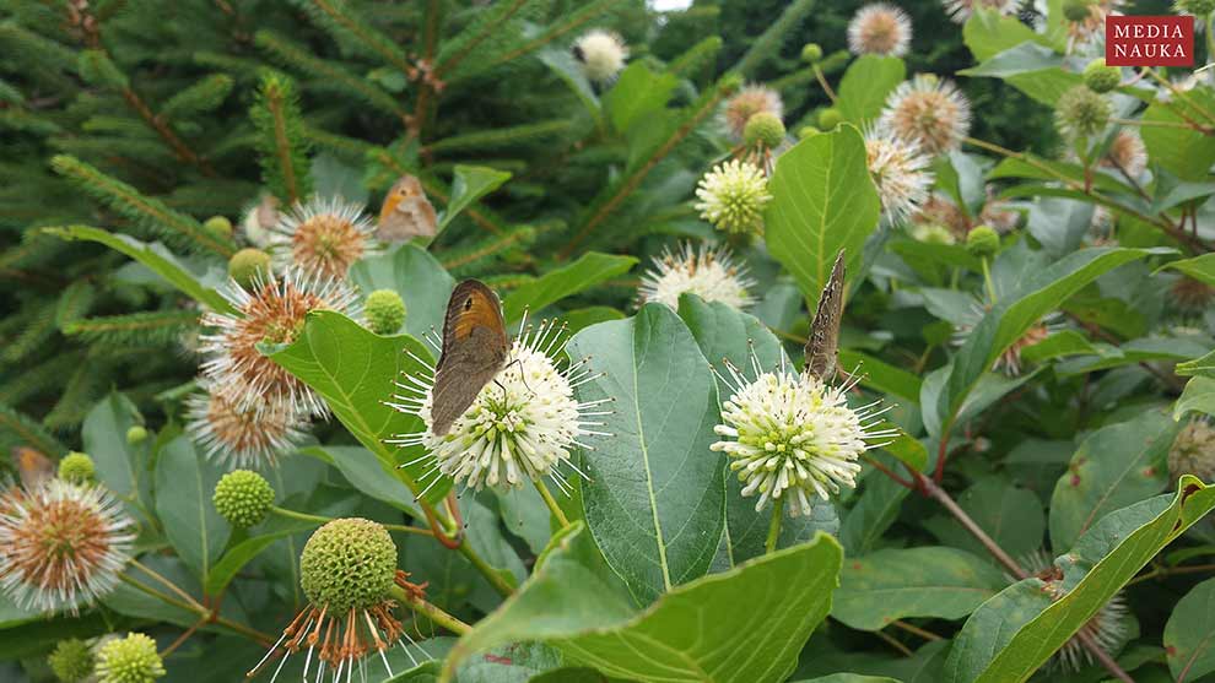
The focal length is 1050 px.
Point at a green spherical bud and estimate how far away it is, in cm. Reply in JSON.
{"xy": [347, 565], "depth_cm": 16.7}
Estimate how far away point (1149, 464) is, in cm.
22.0
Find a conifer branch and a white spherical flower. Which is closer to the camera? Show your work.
Conifer branch: pixel (141, 209), depth ≈ 30.6 cm
White spherical flower: pixel (508, 417), depth ≈ 17.5 cm
Compare the depths: 17.5 < 30.6
Closer: white spherical flower
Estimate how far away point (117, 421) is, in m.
0.288
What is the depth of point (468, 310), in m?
0.166
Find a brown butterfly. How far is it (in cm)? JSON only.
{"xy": [466, 352], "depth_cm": 16.7}
